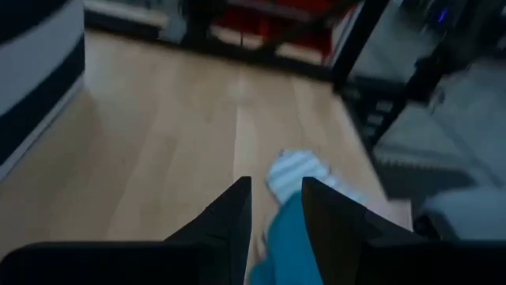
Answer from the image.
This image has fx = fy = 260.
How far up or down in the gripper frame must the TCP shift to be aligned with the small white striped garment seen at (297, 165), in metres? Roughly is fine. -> Down by 0.10 metres.
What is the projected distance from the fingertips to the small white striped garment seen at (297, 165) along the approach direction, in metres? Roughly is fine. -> 0.24 metres.
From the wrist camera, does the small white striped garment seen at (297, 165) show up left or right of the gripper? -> Right.
